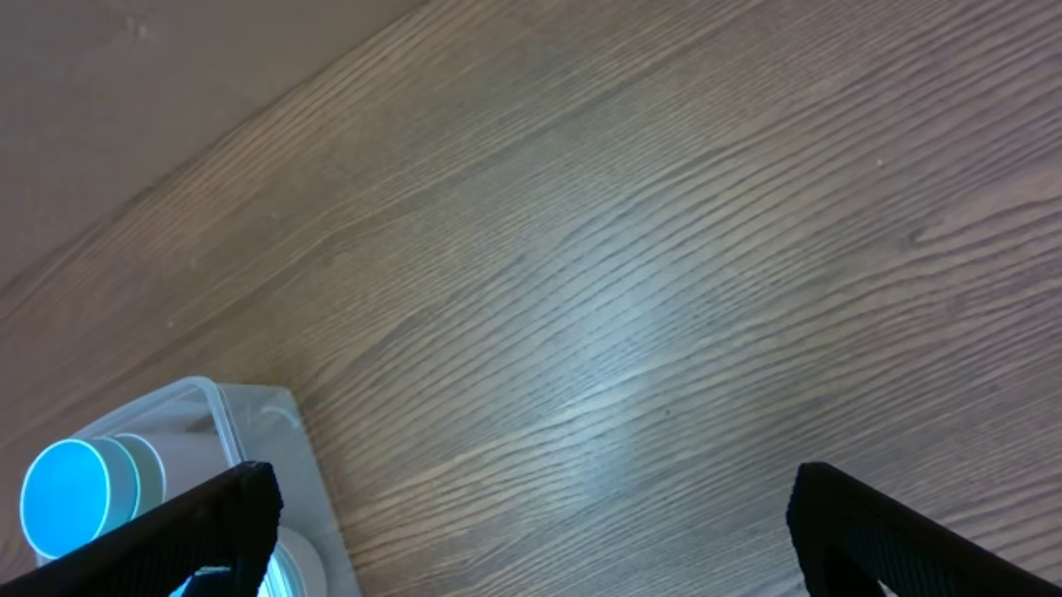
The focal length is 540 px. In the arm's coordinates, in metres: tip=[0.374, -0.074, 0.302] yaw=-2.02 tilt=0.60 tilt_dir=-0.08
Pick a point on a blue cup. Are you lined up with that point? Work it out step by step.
Blue cup: at (78, 499)
Where the gripper would land if it went straight down: (630, 394)
Gap right in the picture: about -0.361 m
Gap up in the picture: about -0.071 m
Picture right, in the arm's axes = (cos(yaw), sin(yaw)) = (cos(-2.02), sin(-2.02)) = (-0.434, -0.901)
Picture up, in the arm's axes = (-sin(yaw), cos(yaw)) = (0.901, -0.434)
Move = gap right * picture right + gap up * picture up = -0.361 * (-0.434, -0.901) + (-0.071) * (0.901, -0.434) = (0.093, 0.356) m
Goal = tip + move = (0.374, -0.074) + (0.093, 0.356) = (0.467, 0.282) m
Distance to move = sqrt(0.093^2 + 0.356^2) = 0.368 m
Lined up (within 0.02 m)? 0.368 >= 0.02, so no
